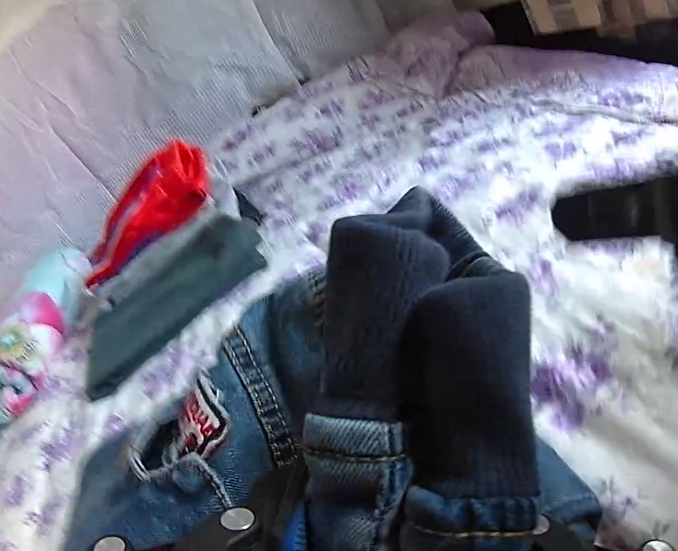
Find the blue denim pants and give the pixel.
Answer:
(247, 452)

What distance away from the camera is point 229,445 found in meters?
0.12

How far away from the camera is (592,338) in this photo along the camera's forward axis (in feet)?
0.56

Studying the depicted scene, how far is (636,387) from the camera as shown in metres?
0.14

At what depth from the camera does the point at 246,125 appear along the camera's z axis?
80.3 cm

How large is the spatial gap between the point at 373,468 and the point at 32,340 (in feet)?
2.09

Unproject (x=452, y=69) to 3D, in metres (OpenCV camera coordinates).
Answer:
(0.212, -0.417, 0.759)

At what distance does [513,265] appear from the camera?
9.62 inches

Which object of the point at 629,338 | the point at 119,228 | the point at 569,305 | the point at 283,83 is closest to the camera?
the point at 629,338

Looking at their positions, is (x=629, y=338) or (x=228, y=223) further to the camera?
(x=228, y=223)

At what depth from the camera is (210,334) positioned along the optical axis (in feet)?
1.18

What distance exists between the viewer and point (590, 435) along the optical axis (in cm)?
13.4

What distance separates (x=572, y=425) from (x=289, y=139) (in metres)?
0.72

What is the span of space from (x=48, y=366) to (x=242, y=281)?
36.3 cm

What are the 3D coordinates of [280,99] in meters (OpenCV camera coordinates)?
(-0.127, -0.366, 0.829)

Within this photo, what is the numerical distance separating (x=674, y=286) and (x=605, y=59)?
0.59 metres

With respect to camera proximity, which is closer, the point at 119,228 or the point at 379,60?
the point at 119,228

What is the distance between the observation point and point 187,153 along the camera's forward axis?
1.924 ft

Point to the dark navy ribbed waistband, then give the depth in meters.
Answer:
(427,327), 0.076 meters
